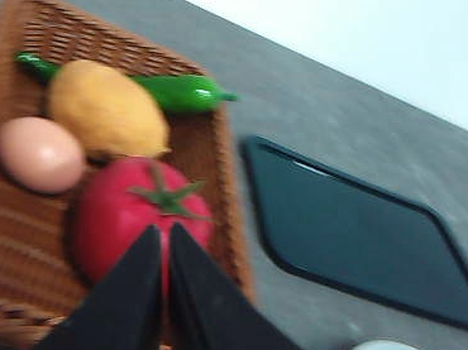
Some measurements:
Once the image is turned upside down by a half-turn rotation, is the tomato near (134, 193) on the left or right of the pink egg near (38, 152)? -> left
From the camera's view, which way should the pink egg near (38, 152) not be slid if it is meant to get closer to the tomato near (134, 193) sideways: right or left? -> left
